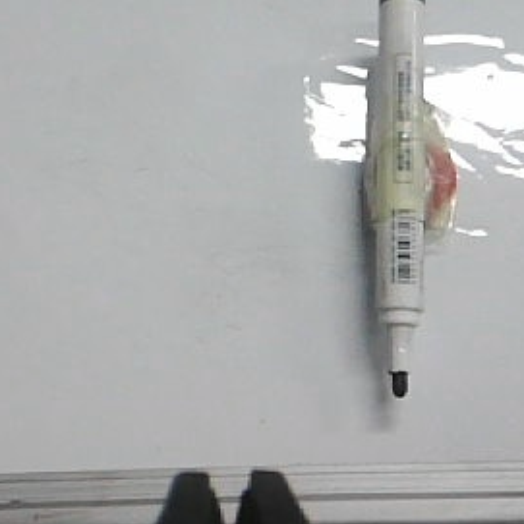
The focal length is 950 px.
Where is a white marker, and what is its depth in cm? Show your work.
Pixel: (395, 171)
Edge pixels: (366, 187), (430, 187)
Size in the image = 430 − 366 = 64 px
Actual size ≈ 2.0 cm
Depth = focal length × actual size ÷ size in the image = 950 × 2.0 ÷ 64 = 29.7 cm
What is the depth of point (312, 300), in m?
0.307
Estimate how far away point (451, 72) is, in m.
0.332
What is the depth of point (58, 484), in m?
0.289
